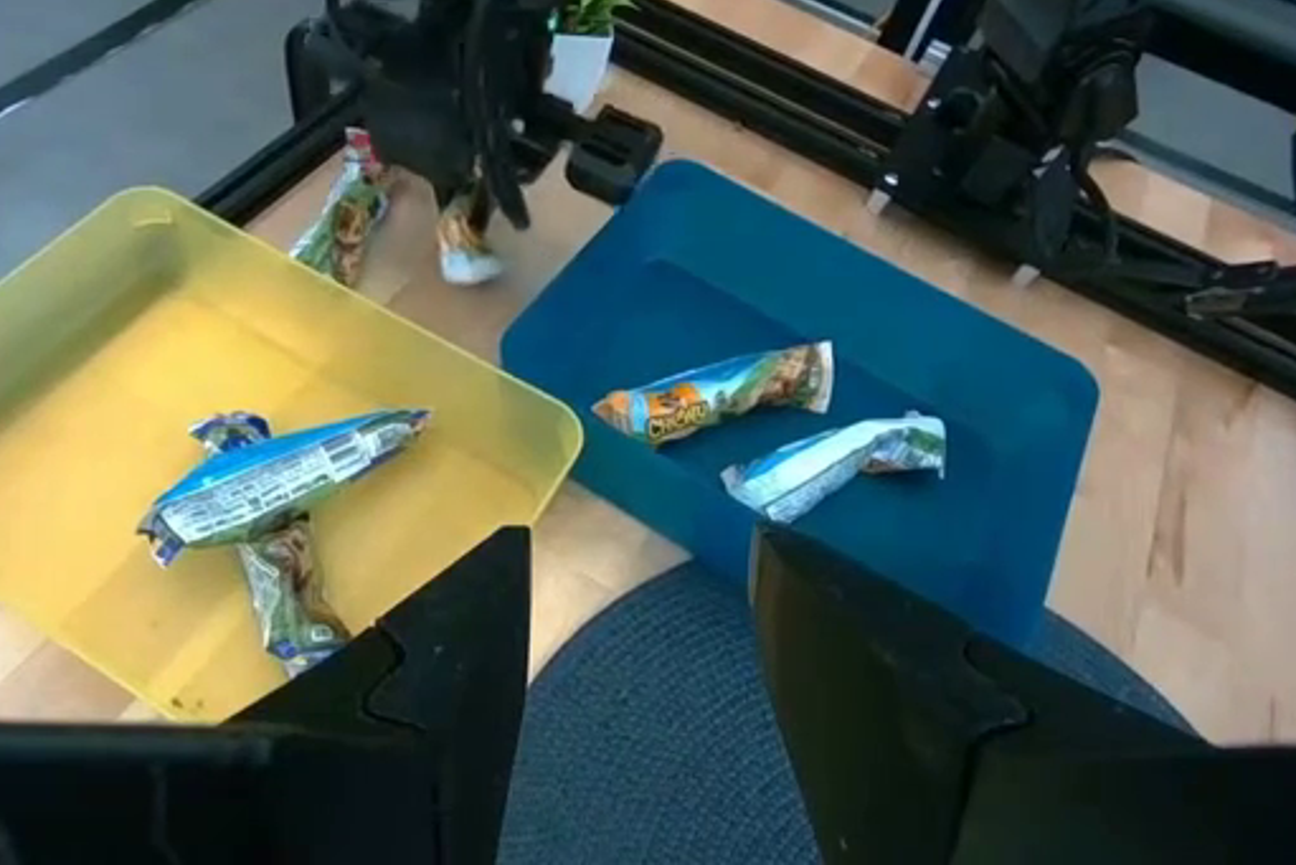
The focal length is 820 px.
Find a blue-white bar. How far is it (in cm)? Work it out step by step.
Position in the image: (285, 470)
Opposite edges: (151, 542), (385, 408)
Apparent size = √((385 - 151)² + (542 - 408)²) = 270 px
Actual size ≈ 11.6 cm
Depth = focal length × actual size / apparent size = 820 × 11.6 / 270 = 35.2 cm
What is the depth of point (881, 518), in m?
0.426
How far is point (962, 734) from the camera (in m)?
0.058
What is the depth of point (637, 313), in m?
0.482
